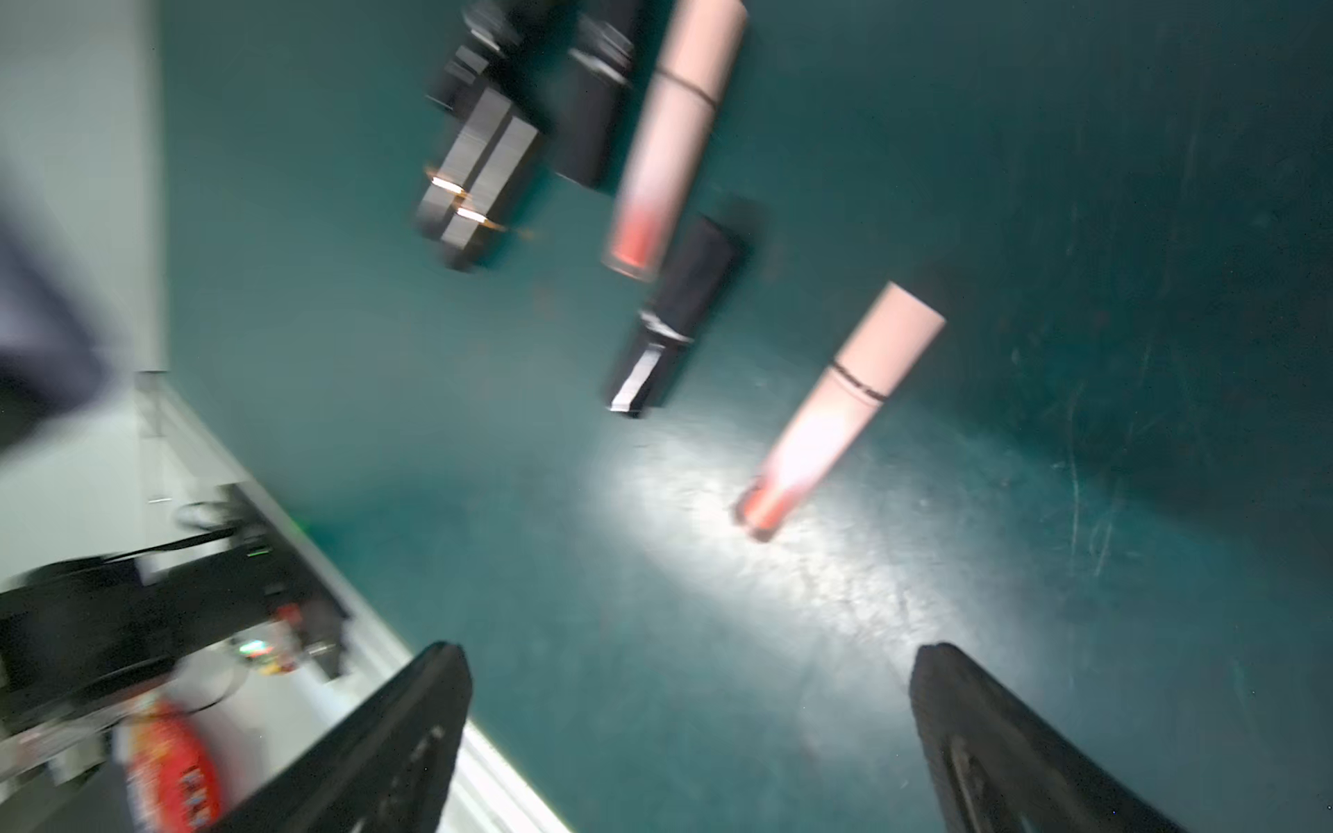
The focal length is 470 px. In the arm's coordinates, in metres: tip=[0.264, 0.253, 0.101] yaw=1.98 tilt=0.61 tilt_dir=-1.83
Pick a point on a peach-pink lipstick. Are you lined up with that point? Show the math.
Peach-pink lipstick: at (838, 411)
Spot straight below the gripper: (797, 535)
Offset right in the image ~ 0.014 m
Offset up in the image ~ 0.044 m
Image right, in the arm's axes = (cos(yaw), sin(yaw)) = (cos(1.98), sin(1.98)) = (-0.398, 0.917)
Image up, in the arm's axes = (-sin(yaw), cos(yaw)) = (-0.917, -0.398)
Move = offset right * image right + offset up * image up = 0.014 * (-0.398, 0.917) + 0.044 * (-0.917, -0.398) = (-0.046, -0.005) m
New position = tip + move = (0.264, 0.253) + (-0.046, -0.005) = (0.218, 0.248) m
Distance to move = sqrt((-0.046)**2 + (-0.005)**2) = 0.046 m
Lined up (within 0.02 m)? 0.046 >= 0.02, so no
